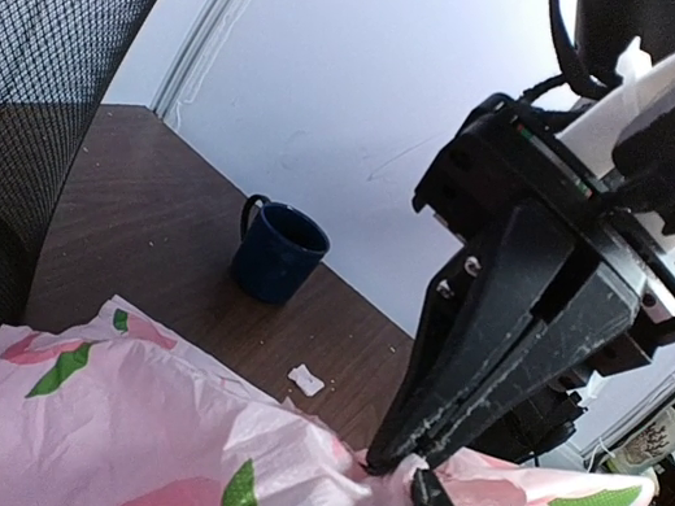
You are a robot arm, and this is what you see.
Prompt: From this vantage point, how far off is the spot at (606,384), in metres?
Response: 0.603

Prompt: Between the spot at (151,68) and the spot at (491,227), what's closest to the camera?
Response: spot at (491,227)

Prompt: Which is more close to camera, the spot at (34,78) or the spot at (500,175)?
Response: spot at (500,175)

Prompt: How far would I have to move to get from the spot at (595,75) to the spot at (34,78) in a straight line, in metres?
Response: 0.234

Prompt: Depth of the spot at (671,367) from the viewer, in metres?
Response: 0.551

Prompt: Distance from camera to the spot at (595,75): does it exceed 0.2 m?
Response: no

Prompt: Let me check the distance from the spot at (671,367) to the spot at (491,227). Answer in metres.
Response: 0.691

